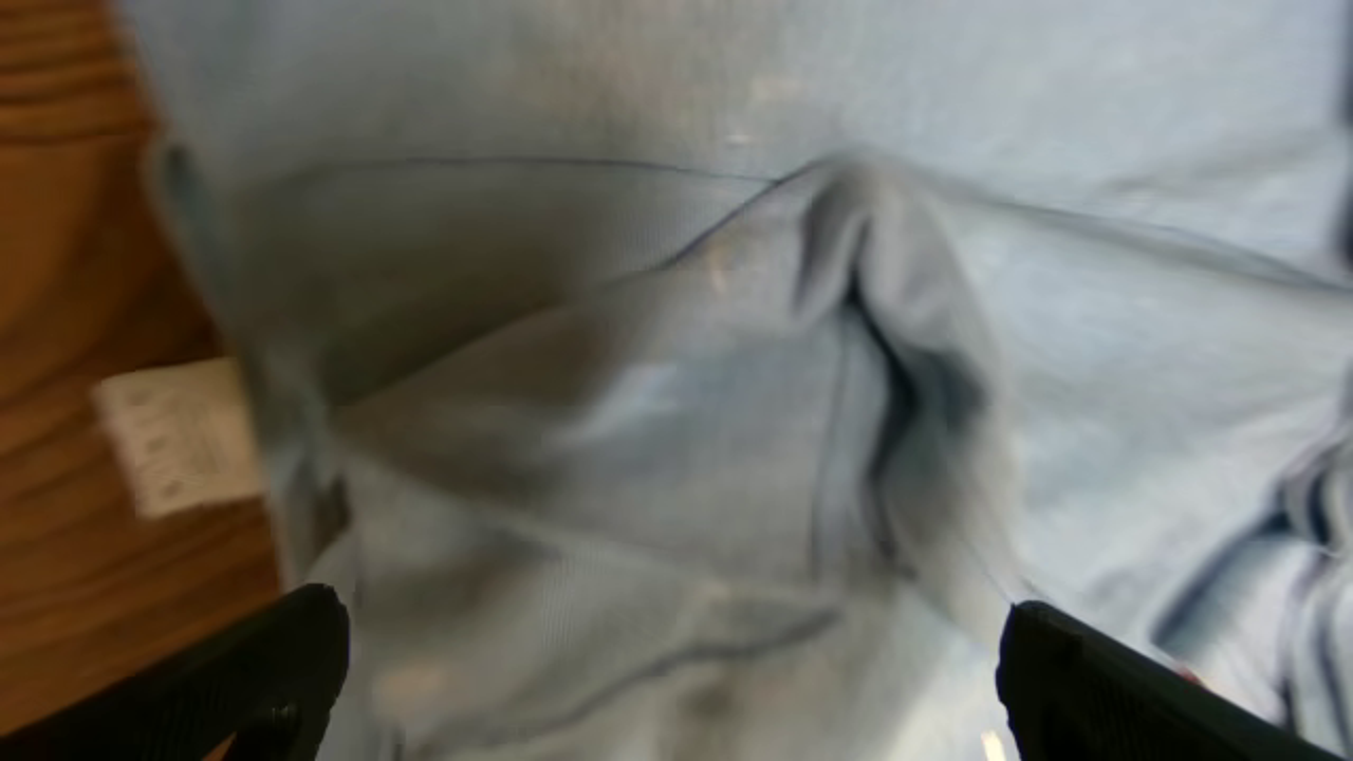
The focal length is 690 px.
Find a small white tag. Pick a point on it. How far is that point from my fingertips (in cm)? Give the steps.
Where the fingertips would meet: pixel (672, 626), depth ≈ 9.5 cm
Small white tag: pixel (172, 409), depth ≈ 12.3 cm
Forward = object depth - fingertip depth = 12.3 - 9.5 = 2.8 cm
Right of the fingertips ≈ -9.1 cm
Down from the fingertips ≈ -2.9 cm
Straight-line distance = sqrt(forward^2 + right^2 + down^2) = sqrt(2.8^2 + (-9.1)^2 + (-2.9)^2) = 10.0 cm
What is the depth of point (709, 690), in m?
0.126
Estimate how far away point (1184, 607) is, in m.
0.160
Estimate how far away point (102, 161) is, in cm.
11.1
